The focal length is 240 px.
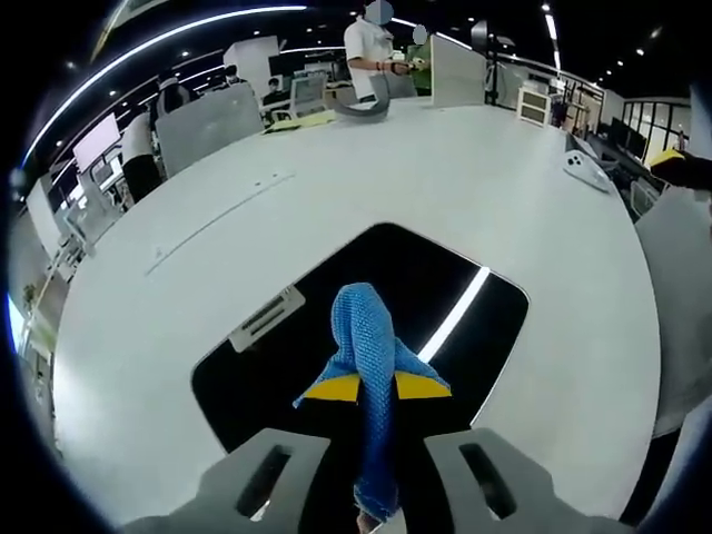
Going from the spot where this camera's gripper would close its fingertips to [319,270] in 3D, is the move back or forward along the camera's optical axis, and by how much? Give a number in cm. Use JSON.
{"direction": "forward", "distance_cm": 6.7}

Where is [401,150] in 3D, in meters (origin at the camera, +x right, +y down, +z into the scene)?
(0.059, -0.225, 0.391)

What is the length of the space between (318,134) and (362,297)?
58.1cm

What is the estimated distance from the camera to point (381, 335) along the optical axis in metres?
0.114

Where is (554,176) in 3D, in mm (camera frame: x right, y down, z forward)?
(375, -194, 335)

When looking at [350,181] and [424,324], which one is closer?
[424,324]

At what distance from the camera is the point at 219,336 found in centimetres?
15.7

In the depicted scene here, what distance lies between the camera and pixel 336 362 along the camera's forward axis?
11.6 centimetres

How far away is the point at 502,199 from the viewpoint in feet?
0.866

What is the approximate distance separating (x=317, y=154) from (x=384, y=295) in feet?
1.210

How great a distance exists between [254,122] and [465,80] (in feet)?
3.541

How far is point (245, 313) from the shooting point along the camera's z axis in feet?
0.566

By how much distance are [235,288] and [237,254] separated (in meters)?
0.051

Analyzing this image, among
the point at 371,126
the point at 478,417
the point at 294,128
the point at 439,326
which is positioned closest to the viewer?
the point at 478,417

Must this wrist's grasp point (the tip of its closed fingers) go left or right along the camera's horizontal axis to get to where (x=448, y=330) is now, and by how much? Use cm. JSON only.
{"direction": "right", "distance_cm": 5.6}

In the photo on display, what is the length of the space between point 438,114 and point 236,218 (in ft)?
2.623

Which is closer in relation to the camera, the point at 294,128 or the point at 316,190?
the point at 316,190

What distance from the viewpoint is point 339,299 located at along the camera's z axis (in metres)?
0.137

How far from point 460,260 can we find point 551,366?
116 millimetres

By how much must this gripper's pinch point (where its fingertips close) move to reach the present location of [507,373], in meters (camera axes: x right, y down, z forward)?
(0.094, 0.016, 0.001)

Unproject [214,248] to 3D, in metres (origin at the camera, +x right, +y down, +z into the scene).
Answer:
(-0.186, -0.028, 0.237)

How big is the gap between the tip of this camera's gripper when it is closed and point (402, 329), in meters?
0.038

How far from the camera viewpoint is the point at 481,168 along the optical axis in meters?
0.334

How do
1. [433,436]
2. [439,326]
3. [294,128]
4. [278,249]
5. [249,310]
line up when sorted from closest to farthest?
[433,436] < [439,326] < [249,310] < [278,249] < [294,128]

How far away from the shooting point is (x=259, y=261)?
0.213 metres

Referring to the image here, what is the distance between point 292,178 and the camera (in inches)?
13.45
